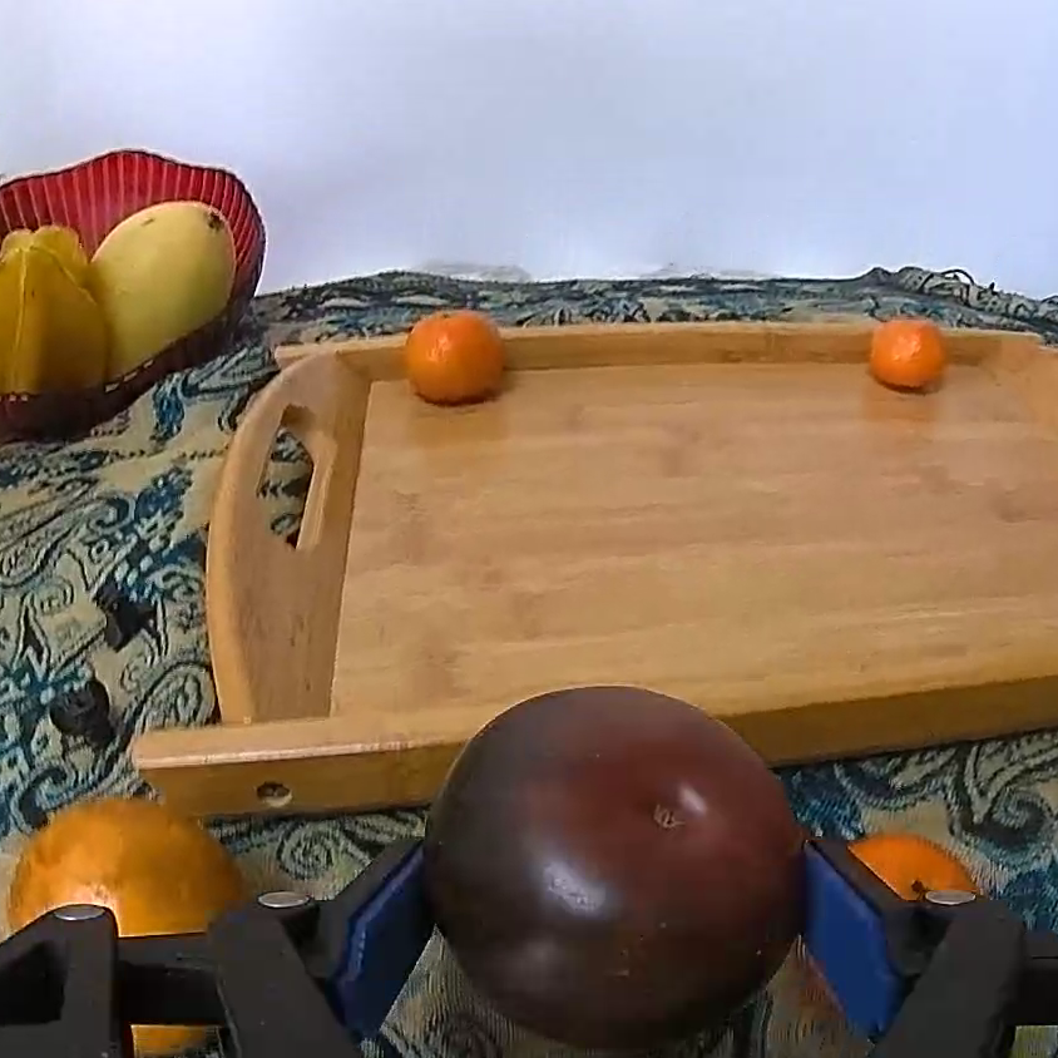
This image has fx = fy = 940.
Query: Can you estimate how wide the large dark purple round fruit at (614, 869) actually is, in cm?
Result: 5.6 cm
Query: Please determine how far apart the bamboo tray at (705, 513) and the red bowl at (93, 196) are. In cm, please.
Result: 46.2 cm
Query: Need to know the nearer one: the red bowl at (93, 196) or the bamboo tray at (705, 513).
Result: the bamboo tray
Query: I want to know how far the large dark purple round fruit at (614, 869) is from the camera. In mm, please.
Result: 125 mm
